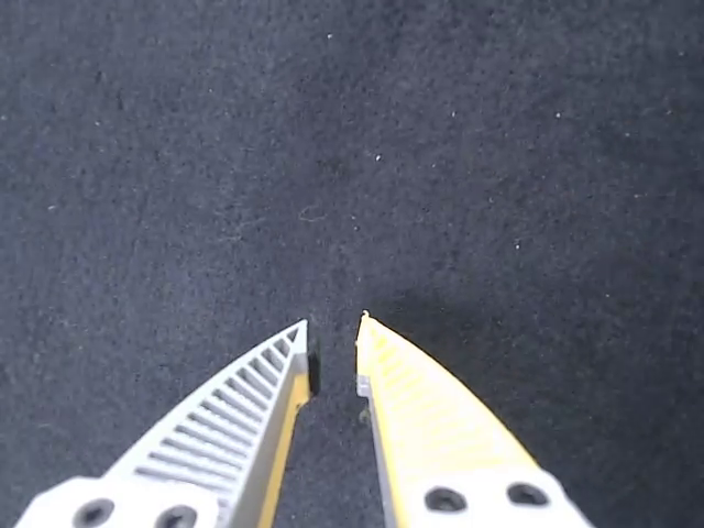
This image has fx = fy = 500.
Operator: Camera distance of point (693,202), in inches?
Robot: 4.9 inches
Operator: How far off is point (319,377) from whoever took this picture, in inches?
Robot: 5.5 inches
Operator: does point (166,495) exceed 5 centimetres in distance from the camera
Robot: yes
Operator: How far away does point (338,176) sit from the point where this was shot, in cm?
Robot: 14.0 centimetres
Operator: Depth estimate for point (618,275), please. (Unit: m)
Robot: 0.129 metres
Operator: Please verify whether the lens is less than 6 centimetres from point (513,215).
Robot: no
